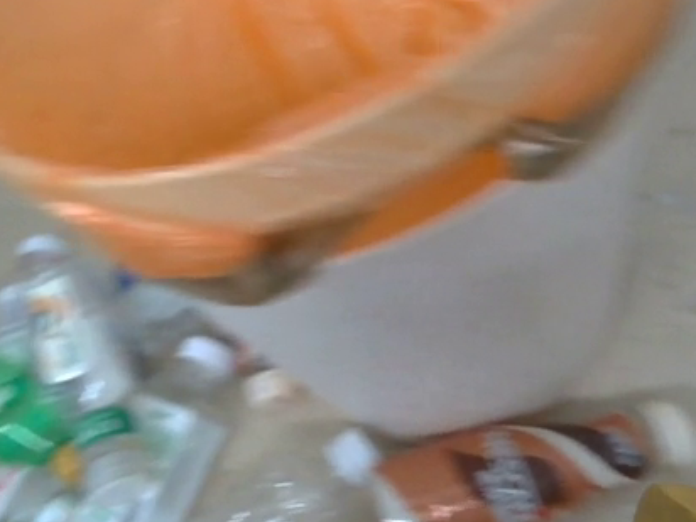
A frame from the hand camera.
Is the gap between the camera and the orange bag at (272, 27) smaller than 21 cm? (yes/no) No
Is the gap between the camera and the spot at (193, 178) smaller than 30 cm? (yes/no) Yes
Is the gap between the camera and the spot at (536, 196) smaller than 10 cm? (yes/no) No
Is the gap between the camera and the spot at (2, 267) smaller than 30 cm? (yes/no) No
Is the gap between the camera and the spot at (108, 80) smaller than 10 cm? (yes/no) No
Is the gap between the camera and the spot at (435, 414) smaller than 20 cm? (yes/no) No
